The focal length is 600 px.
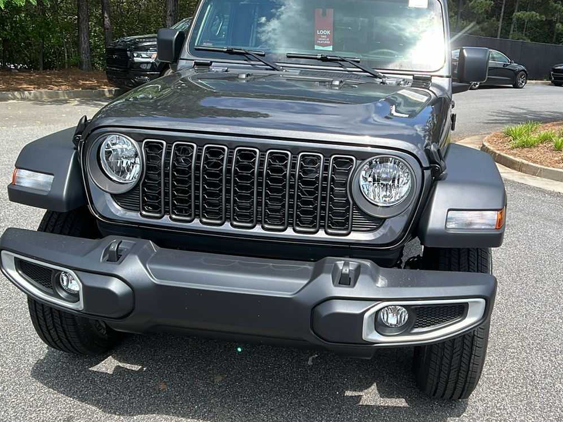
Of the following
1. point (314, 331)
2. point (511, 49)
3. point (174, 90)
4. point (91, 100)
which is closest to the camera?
point (314, 331)

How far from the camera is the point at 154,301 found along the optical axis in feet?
6.96

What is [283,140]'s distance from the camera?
87.1 inches

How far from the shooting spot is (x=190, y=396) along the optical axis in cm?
273

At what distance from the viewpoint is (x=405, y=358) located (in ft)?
9.97

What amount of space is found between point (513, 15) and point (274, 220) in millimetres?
42136

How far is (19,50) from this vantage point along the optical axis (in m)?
18.8

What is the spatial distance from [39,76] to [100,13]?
692 cm

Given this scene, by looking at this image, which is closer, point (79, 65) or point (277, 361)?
point (277, 361)

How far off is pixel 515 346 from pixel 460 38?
2572 centimetres

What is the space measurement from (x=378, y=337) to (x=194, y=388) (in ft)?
3.54

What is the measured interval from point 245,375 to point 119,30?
20437 mm

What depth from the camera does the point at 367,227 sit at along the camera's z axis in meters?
2.25

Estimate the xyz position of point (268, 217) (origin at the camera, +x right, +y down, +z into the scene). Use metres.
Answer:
(-0.05, 0.02, 2.29)

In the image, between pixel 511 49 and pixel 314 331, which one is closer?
pixel 314 331

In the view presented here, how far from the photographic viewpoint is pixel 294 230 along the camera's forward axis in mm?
2275

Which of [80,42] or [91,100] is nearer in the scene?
[91,100]

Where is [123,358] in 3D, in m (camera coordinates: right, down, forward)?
(-0.78, 0.73, 3.03)

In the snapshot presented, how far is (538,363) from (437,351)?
89 centimetres

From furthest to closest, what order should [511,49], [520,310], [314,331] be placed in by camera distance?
1. [511,49]
2. [520,310]
3. [314,331]

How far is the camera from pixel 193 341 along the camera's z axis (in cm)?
320

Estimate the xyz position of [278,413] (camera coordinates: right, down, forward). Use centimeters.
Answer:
(-1, 88, 261)

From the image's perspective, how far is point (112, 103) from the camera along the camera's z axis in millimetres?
2607
